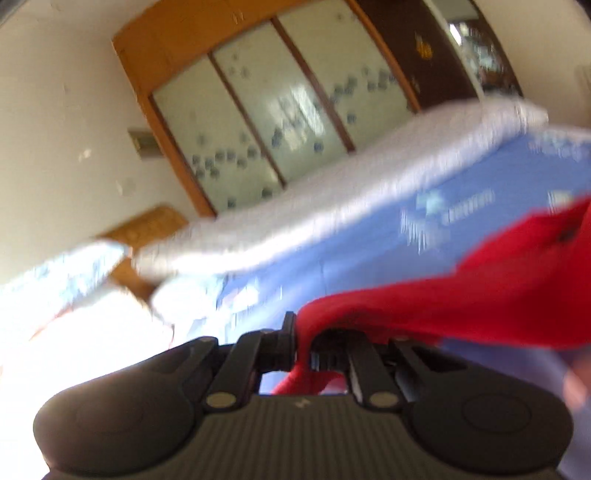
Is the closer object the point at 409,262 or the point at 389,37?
the point at 409,262

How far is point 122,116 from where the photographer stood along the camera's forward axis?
168.4 cm

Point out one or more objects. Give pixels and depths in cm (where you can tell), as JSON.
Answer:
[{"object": "red pants", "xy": [480, 288]}, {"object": "white quilt", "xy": [332, 199], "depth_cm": 101.6}, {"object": "blue bedspread", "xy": [351, 236], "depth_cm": 79.5}]

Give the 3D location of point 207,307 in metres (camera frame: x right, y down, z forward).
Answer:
(-0.328, 0.180, 0.873)

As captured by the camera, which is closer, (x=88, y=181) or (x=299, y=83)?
(x=88, y=181)

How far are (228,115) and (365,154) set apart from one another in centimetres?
137.5

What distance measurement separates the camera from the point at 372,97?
196.9cm

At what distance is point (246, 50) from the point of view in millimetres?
1841

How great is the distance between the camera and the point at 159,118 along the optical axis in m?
2.038

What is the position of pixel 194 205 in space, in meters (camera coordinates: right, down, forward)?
(-0.993, -0.438, 2.316)

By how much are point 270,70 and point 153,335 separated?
7.066 feet

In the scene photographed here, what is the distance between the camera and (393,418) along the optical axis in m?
0.052

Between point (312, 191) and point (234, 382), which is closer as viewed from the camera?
point (234, 382)

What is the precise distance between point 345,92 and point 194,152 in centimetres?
140.5

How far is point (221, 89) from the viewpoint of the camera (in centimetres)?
198.4

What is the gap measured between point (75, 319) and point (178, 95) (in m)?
2.220

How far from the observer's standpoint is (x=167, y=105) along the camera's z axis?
6.610 ft

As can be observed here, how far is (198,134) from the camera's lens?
2138mm
